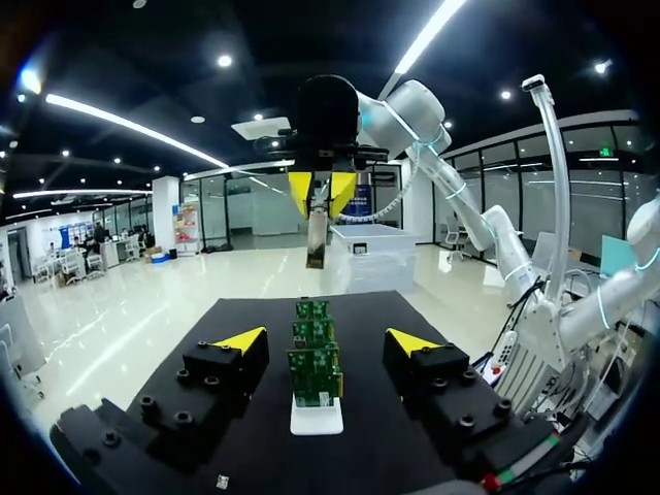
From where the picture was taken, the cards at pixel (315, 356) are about 0.8 ft away.
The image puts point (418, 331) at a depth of 1.7 ft.
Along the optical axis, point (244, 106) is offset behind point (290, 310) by 6.2 ft.
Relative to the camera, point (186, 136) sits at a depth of 10.0 ft.
